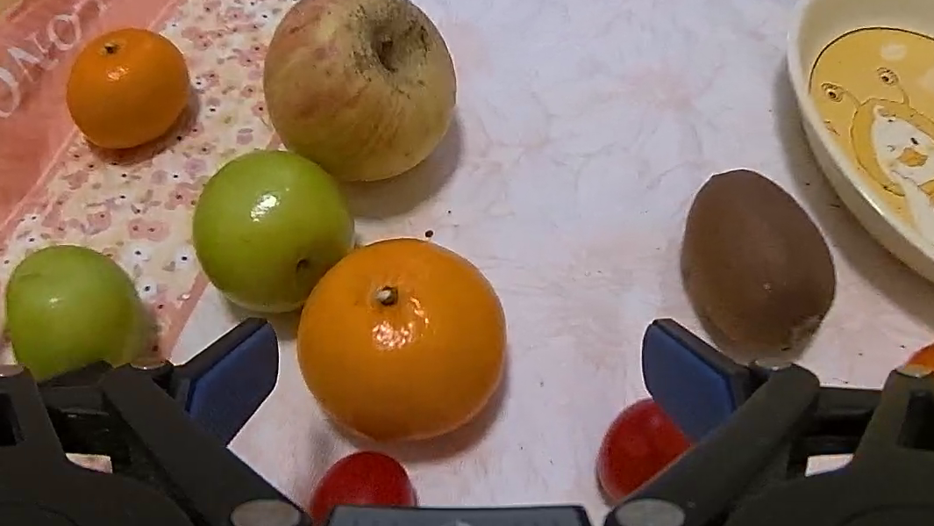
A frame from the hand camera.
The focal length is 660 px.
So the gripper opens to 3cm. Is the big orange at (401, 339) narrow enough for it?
No

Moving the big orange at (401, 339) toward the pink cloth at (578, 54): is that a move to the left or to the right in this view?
Right

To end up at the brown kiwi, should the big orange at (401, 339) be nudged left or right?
Right

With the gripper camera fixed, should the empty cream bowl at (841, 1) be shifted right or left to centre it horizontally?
Left

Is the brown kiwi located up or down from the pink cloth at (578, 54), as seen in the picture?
Down

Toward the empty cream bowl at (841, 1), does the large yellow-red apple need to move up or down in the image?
Up

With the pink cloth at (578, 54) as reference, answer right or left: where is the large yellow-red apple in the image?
Left

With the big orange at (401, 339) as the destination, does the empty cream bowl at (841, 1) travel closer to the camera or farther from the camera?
Closer

